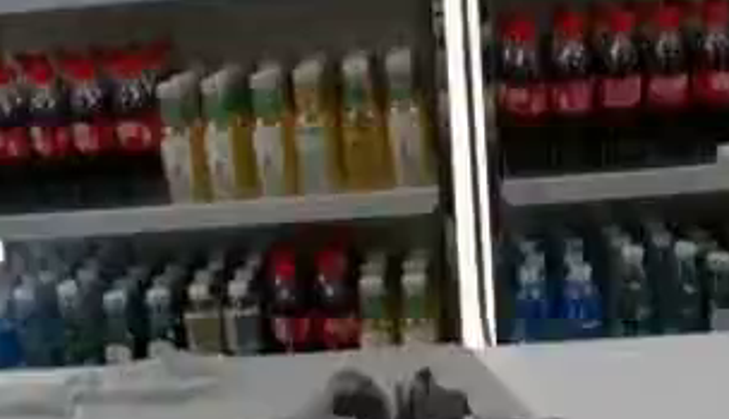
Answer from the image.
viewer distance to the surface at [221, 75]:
1.28 m.
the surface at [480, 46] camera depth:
1.07 m.
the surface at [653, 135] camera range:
1.21 m.
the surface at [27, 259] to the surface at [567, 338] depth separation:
0.29 m.
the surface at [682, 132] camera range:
1.21 m.
